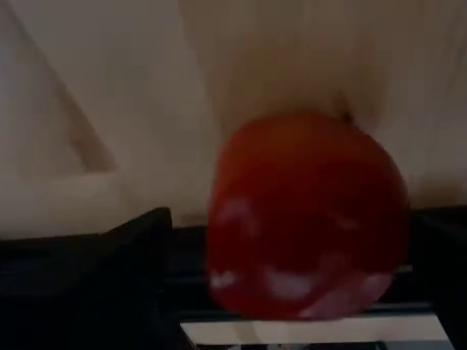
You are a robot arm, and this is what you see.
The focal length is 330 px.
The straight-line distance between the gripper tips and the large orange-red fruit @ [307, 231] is 2.4 cm.
